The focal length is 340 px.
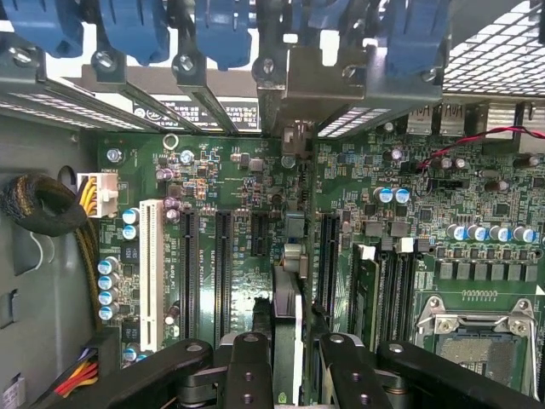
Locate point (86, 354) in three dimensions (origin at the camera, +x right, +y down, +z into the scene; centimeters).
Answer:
(-9.9, 7.8, 17.7)

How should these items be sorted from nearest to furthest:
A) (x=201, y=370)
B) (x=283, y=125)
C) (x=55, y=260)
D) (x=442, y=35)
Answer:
(x=442, y=35)
(x=201, y=370)
(x=283, y=125)
(x=55, y=260)

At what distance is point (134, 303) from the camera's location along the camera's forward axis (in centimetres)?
20.0

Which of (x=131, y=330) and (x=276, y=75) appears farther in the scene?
(x=131, y=330)

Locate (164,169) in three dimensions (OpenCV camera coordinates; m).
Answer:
(-0.061, -0.022, 0.191)

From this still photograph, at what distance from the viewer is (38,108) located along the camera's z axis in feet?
0.384

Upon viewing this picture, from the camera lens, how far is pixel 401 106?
0.093 metres

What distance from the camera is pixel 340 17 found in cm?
7.7

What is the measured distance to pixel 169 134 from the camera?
0.623 ft

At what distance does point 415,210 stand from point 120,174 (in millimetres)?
174

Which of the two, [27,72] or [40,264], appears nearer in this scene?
[27,72]

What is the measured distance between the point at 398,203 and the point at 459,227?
0.119 feet

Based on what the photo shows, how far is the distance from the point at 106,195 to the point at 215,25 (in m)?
0.133

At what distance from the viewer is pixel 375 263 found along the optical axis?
0.562 feet

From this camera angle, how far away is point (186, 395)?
0.296 feet

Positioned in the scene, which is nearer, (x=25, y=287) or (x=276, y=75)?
(x=276, y=75)

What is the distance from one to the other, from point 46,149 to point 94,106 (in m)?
0.062

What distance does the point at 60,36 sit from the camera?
7.2 cm

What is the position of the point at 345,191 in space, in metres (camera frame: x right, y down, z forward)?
(0.043, -0.010, 0.196)

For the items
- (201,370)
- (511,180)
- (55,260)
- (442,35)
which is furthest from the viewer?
(511,180)

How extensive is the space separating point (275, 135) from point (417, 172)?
0.080 metres

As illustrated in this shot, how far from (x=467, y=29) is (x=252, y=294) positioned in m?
0.163

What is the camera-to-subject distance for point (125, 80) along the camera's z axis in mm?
85
